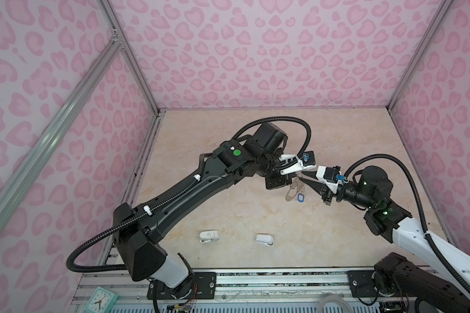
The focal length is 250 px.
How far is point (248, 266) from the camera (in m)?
0.795
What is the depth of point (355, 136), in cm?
112.9
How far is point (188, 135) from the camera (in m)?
1.124
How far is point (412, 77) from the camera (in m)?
1.075
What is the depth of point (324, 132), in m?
1.136
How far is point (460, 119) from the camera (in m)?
0.854
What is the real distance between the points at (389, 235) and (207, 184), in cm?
44.2
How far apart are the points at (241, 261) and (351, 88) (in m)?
0.876
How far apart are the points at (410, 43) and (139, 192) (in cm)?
123.5
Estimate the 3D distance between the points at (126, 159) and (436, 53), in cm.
131.4
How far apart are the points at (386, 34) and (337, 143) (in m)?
0.479
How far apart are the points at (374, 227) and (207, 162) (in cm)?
43.0
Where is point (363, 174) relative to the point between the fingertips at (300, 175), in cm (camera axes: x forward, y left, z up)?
-12.7, -13.1, 2.4
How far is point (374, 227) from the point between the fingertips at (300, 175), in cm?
22.7
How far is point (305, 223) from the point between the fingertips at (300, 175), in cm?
25.4
